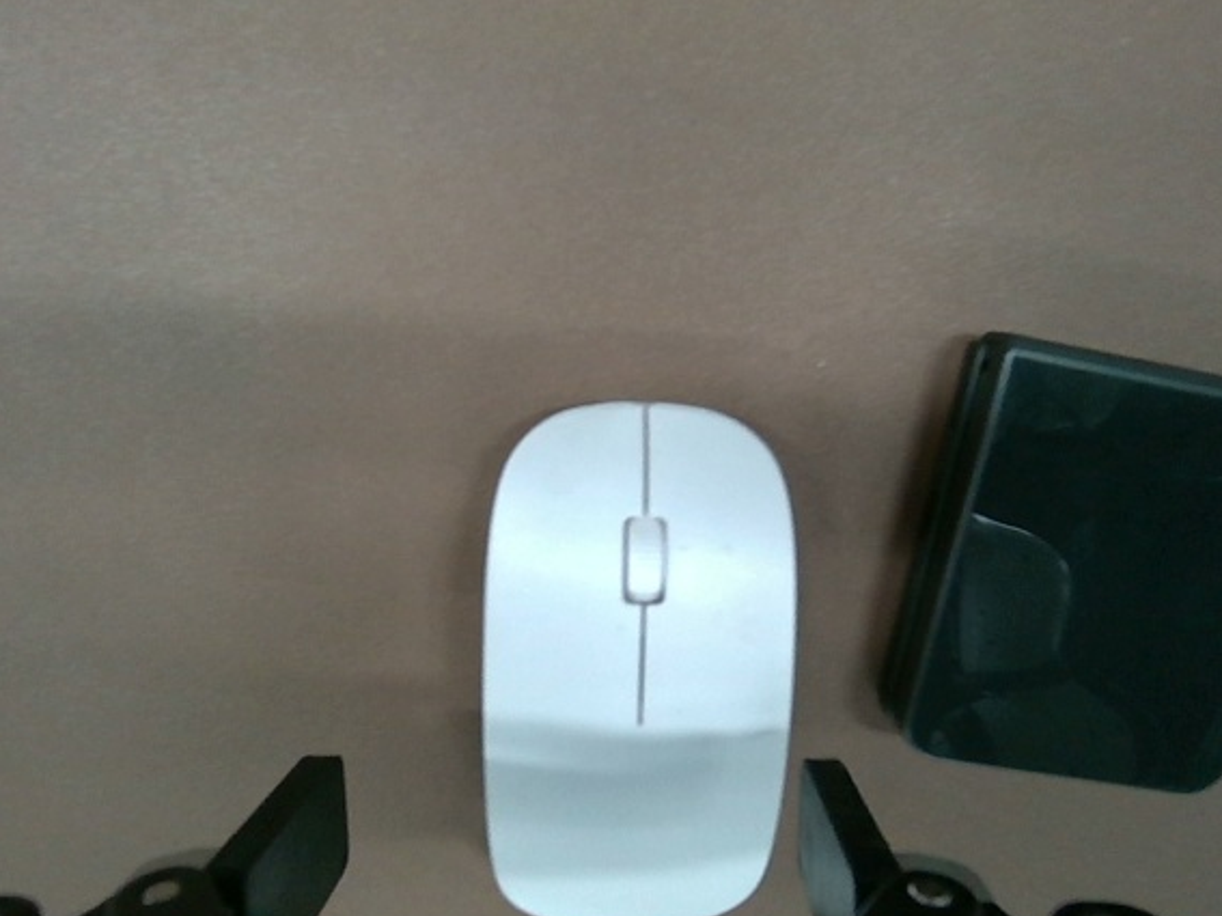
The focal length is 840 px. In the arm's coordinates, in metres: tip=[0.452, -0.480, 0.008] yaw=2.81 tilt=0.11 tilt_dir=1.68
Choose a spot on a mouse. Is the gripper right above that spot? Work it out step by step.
Mouse: at (636, 662)
Where the gripper would land: (573, 820)
Offset right in the picture ~ 0.013 m
Offset up in the picture ~ 0.036 m
Picture right, in the arm's axes = (cos(yaw), sin(yaw)) = (cos(2.81), sin(2.81)) = (-0.946, 0.326)
Picture up, in the arm's axes = (-sin(yaw), cos(yaw)) = (-0.326, -0.946)
Move = offset right * picture right + offset up * picture up = 0.013 * (-0.946, 0.326) + 0.036 * (-0.326, -0.946) = (-0.024, -0.030) m
New position = tip + move = (0.452, -0.480) + (-0.024, -0.030) = (0.428, -0.510) m
Distance to move = sqrt((-0.024)**2 + (-0.030)**2) = 0.038 m
Lined up (within 0.02 m)? 0.038 >= 0.02, so no
